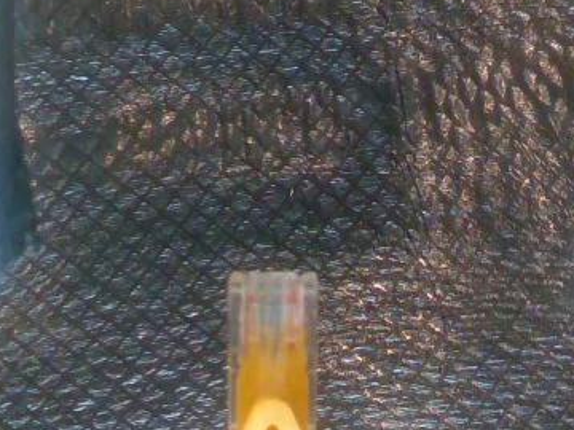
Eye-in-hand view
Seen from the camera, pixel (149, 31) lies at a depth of three hundred ninety-one millimetres.
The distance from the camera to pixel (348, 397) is three hundred sixty-nine millimetres.
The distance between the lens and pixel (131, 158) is three hundred eighty-two millimetres.
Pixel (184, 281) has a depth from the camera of three hundred seventy-five millimetres.
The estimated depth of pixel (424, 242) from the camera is three hundred eighty-one millimetres.
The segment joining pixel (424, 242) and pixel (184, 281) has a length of ninety-five millimetres.
